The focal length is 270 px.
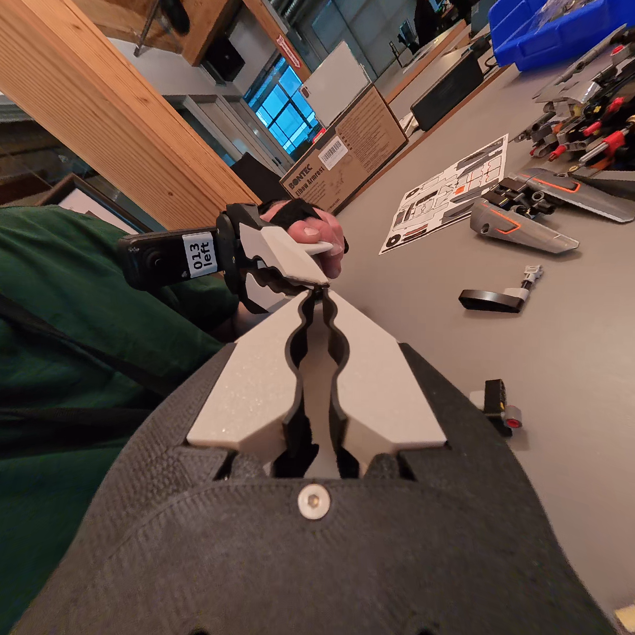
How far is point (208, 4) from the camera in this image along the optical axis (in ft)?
11.804

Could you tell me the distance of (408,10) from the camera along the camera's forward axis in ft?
15.253

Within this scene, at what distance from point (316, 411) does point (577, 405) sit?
0.189 metres

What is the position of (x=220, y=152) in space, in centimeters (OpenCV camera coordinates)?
(-151.4, -256.2, 414.0)

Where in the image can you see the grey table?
[429, 343]

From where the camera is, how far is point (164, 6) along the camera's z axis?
11.202 feet

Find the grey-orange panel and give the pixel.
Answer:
(522, 227)

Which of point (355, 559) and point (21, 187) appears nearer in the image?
point (355, 559)

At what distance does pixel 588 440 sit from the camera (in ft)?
0.391

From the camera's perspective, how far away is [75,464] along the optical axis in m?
0.210

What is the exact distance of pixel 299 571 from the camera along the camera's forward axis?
0.136 ft

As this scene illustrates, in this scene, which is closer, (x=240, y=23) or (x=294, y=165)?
(x=294, y=165)

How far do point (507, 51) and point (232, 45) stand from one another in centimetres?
635.0

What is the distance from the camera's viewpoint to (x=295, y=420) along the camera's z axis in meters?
0.071

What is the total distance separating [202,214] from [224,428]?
2.258ft

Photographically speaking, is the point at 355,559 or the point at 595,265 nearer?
the point at 355,559

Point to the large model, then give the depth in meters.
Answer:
(591, 112), 0.196 meters

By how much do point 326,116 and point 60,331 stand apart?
4.777 metres

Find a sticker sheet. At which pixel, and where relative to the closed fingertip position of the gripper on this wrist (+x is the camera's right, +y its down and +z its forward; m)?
[446,192], offset (0.173, -0.154, 0.206)

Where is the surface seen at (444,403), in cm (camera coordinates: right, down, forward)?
(3.5, 2.4, 7.3)

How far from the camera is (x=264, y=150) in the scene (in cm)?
492.1
